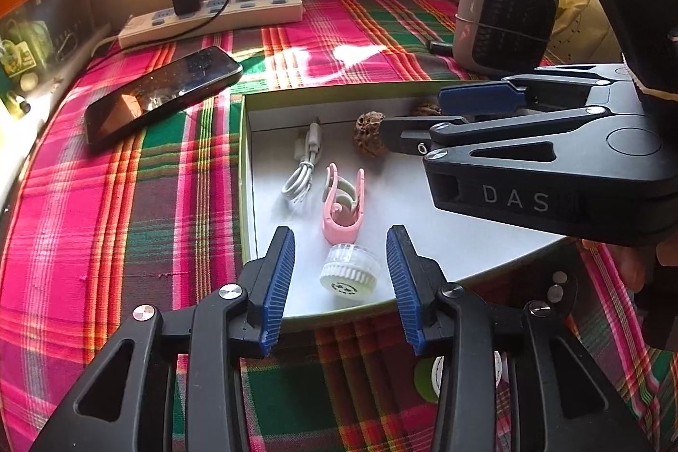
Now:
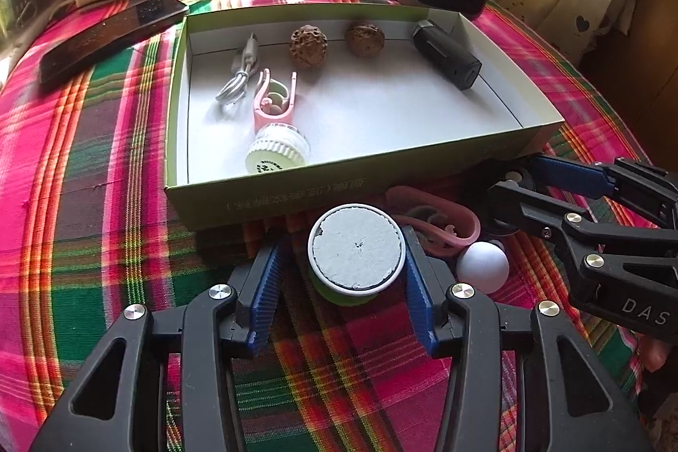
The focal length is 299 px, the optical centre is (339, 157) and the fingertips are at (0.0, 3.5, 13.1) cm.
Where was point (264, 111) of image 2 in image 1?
[335, 219]
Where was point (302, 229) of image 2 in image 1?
[369, 333]
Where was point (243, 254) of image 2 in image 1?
[315, 355]
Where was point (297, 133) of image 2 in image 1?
[370, 254]
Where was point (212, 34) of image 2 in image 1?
[271, 112]
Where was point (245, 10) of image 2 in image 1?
[305, 89]
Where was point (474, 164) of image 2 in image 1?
[525, 264]
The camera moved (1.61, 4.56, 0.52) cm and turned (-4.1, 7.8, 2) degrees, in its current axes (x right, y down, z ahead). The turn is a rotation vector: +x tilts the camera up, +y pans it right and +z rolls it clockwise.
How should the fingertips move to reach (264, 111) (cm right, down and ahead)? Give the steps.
In image 1: (335, 219)
Lens distortion: small
Corrected for the turn = (335, 219) rotated by (4.1, -7.8, -2) degrees = (296, 198)
Shift in y = 198 − 111 = 87 px
Pixels from centre = 198 − 157 = 41 px
Depth = (focal length × move down − pixels from centre × move ahead) / shift = (299 × 4.56 − 41 × 0.52) / 87 = (1363.44 − 21.32) / 87 = 1342.12 / 87 = 15.4 cm
Right of the camera ≈ -4.0 cm
Down from the camera ≈ -2.5 cm
From the fingertips = (right, down, depth) − fingertips = (-4.0, -2.5, 15.4) − (0.0, 3.5, 13.1) = (-4.0, -6.0, 2.3) cm
Between the fingers? no
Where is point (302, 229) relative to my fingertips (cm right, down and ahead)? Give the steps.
In image 1: (369, 333)
Lens distortion: too large to triangulate
Depth ≈ 13.3 cm
Right of the camera = (x − centre x) × depth / focal length = (302 − 339) × 13.3 / 299 = -1.6 cm
Down from the camera = (y − centre y) × depth / focal length = (229 − 157) × 13.3 / 299 = 3.2 cm
From the fingertips = (right, down, depth) − fingertips = (-1.6, 3.2, 13.3) − (0.0, 3.5, 13.1) = (-1.6, -0.3, 0.2) cm
Between the fingers? yes
